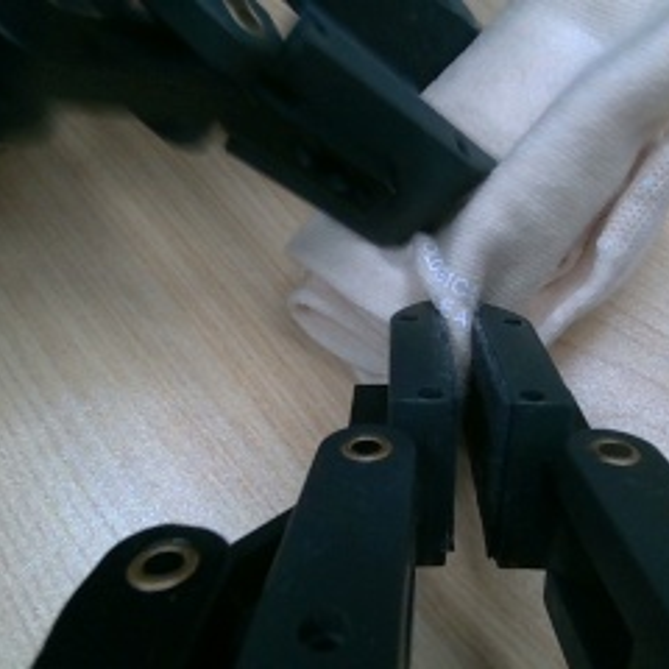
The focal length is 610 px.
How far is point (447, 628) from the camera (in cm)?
9.5
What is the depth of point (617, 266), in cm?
9.7
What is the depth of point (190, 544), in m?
0.059
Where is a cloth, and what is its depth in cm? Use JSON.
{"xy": [570, 90], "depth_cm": 8.8}
